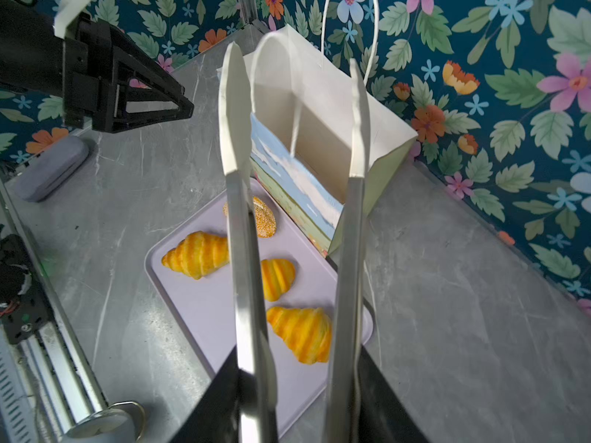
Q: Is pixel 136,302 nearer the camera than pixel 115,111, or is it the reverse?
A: Pixel 115,111
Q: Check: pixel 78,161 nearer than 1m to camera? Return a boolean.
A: True
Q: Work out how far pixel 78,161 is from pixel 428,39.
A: 0.729m
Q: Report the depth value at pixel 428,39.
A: 0.394m
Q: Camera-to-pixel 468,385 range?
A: 0.414m
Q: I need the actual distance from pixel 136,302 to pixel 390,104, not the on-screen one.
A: 0.632m
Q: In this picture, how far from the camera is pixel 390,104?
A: 0.531m
